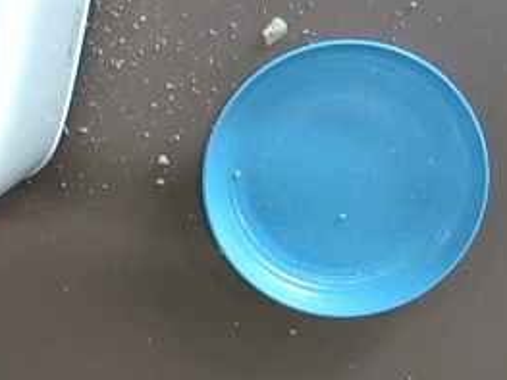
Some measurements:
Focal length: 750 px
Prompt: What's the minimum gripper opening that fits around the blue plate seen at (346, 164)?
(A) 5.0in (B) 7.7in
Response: (B)

